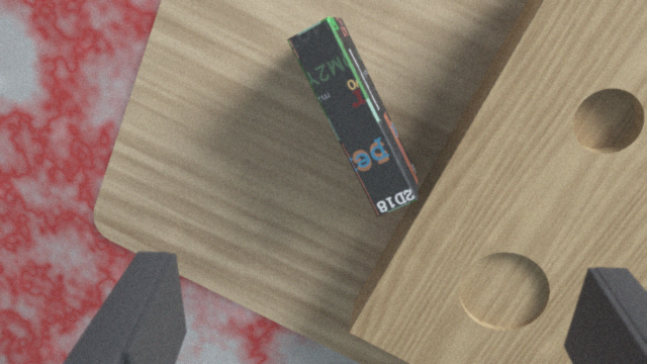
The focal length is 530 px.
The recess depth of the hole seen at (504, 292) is 0.4 cm.
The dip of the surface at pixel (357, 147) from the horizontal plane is 0°.
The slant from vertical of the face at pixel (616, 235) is 90°.
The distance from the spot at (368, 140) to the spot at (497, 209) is 6.5 cm.
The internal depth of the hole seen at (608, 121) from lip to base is 0.9 cm.
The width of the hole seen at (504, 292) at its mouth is 3.9 cm.
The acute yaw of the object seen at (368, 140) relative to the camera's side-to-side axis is 62°.
